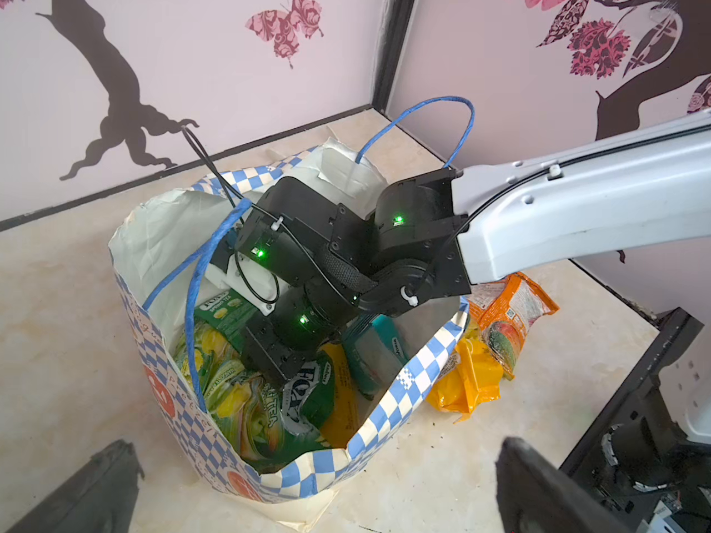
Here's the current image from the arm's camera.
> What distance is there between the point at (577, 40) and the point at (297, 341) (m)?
roughly 0.651m
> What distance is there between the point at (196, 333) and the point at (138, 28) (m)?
roughly 0.451m
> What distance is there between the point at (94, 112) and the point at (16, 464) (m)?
roughly 0.475m
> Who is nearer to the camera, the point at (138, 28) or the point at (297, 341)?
the point at (297, 341)
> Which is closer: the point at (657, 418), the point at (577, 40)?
the point at (657, 418)
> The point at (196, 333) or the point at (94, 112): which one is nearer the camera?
the point at (196, 333)
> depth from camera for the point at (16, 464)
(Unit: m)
roughly 0.360m
